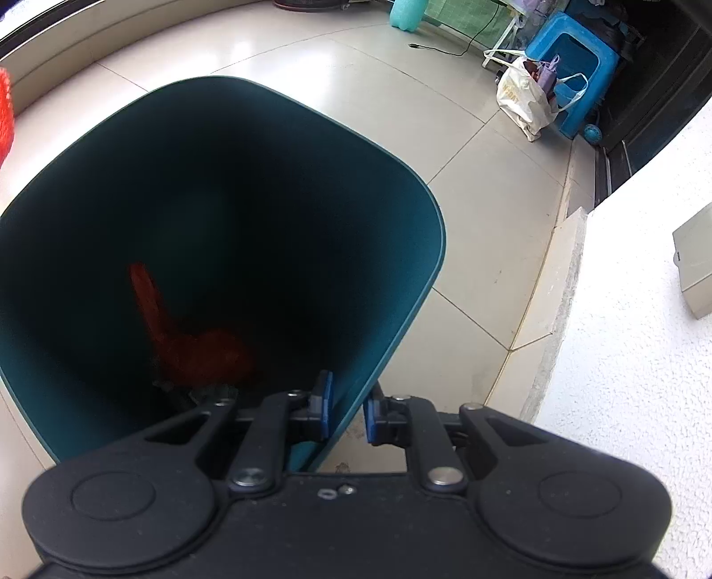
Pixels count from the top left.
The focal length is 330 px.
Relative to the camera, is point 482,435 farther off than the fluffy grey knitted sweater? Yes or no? no fluffy grey knitted sweater in this image
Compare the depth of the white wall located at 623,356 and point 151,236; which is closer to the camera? point 151,236
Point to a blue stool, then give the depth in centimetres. 574,67, 69.7 centimetres
